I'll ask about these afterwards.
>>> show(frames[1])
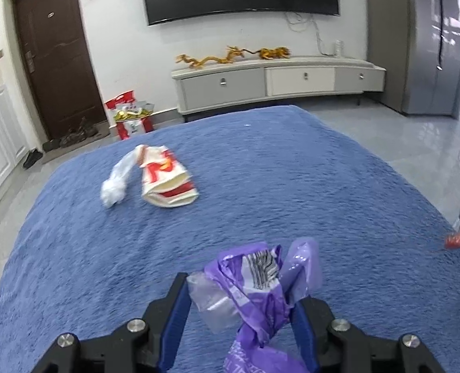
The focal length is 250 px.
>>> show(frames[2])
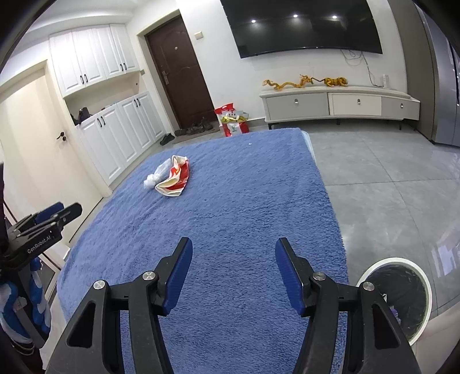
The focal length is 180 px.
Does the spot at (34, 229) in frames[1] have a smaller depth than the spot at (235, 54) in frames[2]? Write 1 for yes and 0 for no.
1
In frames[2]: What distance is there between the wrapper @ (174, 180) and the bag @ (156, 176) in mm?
97 millimetres
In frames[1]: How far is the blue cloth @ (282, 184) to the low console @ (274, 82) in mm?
1578 millimetres
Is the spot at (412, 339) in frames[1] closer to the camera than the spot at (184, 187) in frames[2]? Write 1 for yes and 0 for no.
1
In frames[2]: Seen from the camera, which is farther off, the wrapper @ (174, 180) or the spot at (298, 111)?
the spot at (298, 111)
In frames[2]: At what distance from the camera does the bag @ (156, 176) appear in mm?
416 millimetres
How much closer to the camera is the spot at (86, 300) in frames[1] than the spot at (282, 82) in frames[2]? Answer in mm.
1301 millimetres
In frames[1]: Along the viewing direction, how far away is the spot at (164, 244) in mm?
248 millimetres
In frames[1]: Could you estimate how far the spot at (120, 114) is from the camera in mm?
1614 millimetres
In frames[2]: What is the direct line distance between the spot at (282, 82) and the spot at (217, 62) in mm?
729 millimetres
